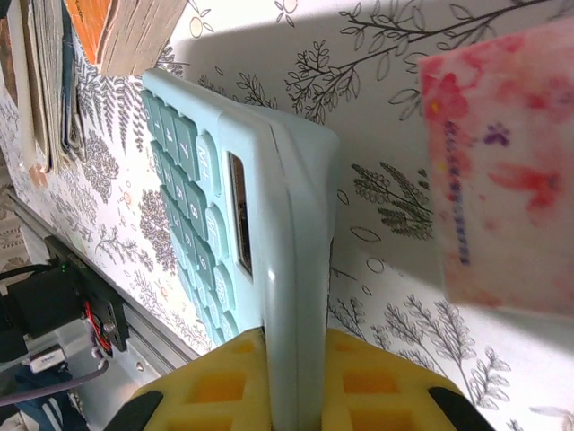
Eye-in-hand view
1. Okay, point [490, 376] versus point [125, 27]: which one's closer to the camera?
Point [490, 376]
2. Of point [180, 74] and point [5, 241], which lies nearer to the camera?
Point [180, 74]
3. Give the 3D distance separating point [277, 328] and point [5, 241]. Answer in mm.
728 mm
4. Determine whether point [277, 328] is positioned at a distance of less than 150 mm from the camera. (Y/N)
Y
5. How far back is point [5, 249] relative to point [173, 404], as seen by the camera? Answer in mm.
541 mm
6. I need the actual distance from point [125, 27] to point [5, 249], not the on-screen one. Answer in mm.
644 mm
